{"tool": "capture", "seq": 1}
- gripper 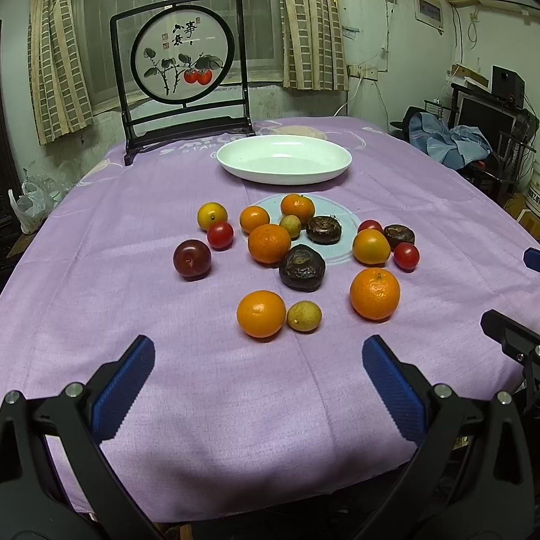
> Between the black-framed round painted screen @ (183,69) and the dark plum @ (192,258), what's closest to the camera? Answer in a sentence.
Comparing the black-framed round painted screen @ (183,69) with the dark plum @ (192,258), the nearer to the camera is the dark plum.
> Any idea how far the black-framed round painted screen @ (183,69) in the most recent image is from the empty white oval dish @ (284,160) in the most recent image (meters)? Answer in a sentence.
The 3D distance between the black-framed round painted screen @ (183,69) in the most recent image and the empty white oval dish @ (284,160) in the most recent image comes to 0.387 metres.
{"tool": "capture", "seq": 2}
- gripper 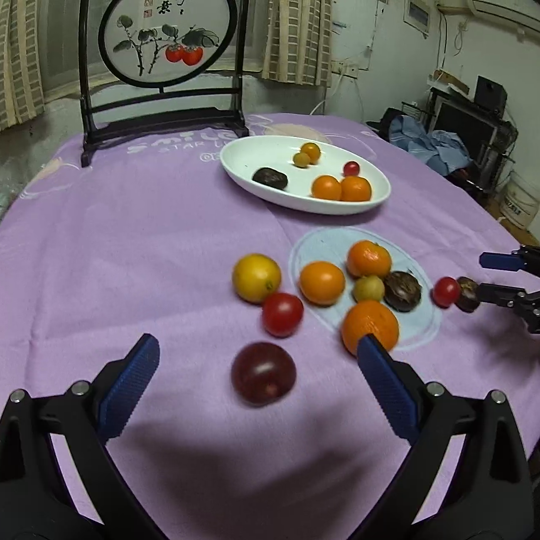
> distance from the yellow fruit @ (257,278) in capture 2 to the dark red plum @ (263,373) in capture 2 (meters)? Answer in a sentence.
distance from the yellow fruit @ (257,278) in capture 2 to the dark red plum @ (263,373) in capture 2 is roughly 0.072 metres
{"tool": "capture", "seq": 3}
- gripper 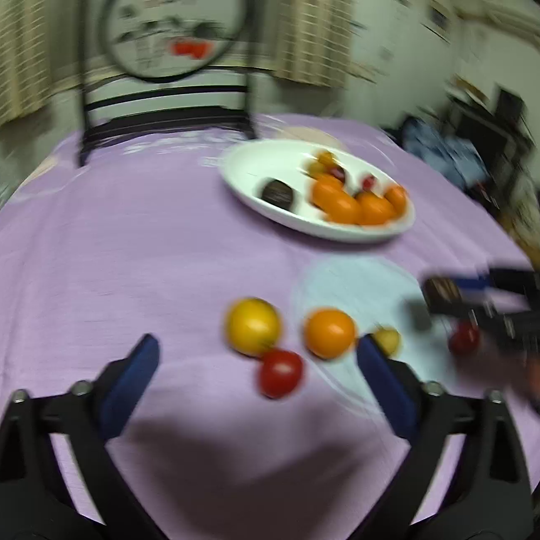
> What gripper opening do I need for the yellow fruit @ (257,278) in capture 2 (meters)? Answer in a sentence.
The physical width of the yellow fruit @ (257,278) in capture 2 comes out to 0.036 metres.
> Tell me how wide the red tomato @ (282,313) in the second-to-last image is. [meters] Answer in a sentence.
To grasp the red tomato @ (282,313) in the second-to-last image, the gripper must open about 0.029 metres.
